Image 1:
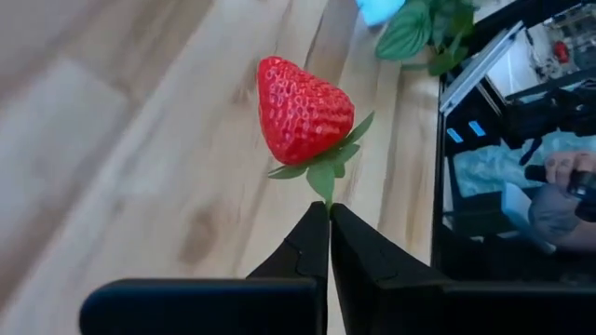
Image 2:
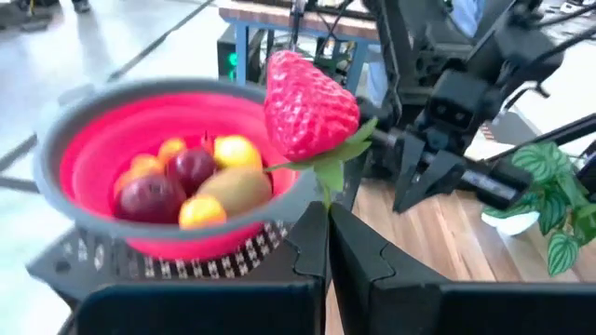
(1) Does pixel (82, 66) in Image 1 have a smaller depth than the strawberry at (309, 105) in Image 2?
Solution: No
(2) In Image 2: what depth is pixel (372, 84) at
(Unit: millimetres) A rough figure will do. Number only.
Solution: 1992
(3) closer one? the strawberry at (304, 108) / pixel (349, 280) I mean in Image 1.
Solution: pixel (349, 280)
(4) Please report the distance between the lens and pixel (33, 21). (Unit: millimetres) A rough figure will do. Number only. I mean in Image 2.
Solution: 2900
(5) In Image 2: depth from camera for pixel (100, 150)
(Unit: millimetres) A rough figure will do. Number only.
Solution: 243
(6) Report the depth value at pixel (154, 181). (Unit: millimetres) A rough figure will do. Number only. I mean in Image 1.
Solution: 174
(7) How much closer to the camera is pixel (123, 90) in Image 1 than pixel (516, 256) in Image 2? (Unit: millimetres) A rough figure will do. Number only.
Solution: 286
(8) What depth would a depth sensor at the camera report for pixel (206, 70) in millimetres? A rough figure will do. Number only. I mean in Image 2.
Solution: 2564
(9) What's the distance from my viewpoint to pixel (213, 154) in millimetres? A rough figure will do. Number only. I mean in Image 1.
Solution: 202
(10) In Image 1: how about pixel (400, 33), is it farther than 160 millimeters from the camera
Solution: Yes
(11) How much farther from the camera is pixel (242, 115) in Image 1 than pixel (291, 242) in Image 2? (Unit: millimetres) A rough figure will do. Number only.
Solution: 150
